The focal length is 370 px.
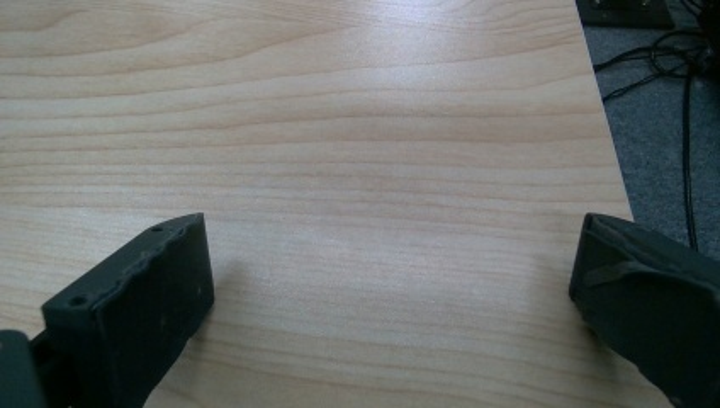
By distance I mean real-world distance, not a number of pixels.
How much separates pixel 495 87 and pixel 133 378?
0.426 feet

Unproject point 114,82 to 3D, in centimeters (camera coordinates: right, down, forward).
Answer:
(-8.7, -4.3, 13.0)

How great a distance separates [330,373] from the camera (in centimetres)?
8.9

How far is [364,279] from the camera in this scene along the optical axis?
9.9 centimetres

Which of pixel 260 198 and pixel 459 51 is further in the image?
pixel 459 51

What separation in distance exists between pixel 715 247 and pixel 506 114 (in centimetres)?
107.4

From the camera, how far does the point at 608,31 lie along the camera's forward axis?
114.7cm

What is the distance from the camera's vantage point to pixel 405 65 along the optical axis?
134 mm

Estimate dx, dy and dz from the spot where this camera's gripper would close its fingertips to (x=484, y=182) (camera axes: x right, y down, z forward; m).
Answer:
(0.029, -0.013, 0.000)

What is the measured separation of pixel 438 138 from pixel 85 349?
102mm

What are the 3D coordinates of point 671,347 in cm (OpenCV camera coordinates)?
(5.2, 2.4, 6.1)

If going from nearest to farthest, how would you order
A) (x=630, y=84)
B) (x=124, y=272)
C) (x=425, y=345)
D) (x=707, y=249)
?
1. (x=124, y=272)
2. (x=425, y=345)
3. (x=707, y=249)
4. (x=630, y=84)

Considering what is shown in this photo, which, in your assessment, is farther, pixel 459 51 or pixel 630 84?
pixel 630 84

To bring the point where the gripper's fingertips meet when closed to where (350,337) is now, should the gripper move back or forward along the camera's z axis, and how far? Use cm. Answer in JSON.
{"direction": "back", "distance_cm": 2.0}

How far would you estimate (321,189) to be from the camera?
0.111 m

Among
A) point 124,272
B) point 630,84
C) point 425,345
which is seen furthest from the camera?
point 630,84

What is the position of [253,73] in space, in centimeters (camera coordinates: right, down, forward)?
(-3.8, -4.6, 13.2)

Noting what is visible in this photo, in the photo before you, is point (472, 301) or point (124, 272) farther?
point (472, 301)

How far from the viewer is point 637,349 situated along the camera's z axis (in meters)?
0.067

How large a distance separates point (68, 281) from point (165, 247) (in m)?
0.053

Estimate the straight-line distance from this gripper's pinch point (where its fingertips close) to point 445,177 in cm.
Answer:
2.3

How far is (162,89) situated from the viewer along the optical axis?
5.07 inches

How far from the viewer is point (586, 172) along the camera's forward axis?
0.114m

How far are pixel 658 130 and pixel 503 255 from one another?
118.1 centimetres

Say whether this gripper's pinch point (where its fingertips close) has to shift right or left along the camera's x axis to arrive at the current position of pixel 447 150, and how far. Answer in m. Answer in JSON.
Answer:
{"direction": "right", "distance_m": 0.019}

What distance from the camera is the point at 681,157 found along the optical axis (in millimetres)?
948
